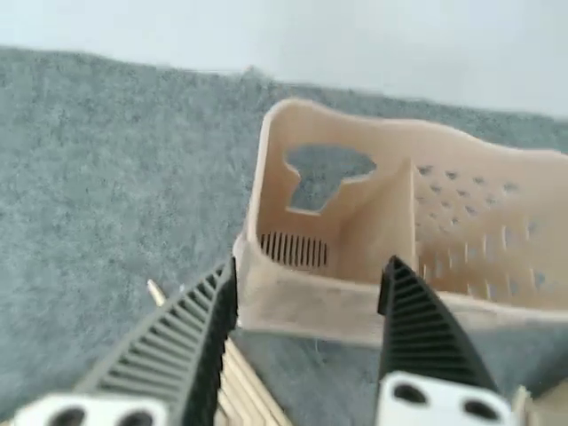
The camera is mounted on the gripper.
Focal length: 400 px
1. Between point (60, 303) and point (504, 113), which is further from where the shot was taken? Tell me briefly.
Measured from the camera, the farther of point (504, 113) and point (60, 303) is point (504, 113).
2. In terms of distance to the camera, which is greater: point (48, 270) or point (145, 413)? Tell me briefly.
From the camera's viewpoint, the farther of point (48, 270) and point (145, 413) is point (48, 270).
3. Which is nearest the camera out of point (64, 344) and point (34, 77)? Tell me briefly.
Between point (64, 344) and point (34, 77), the one closer to the camera is point (64, 344).
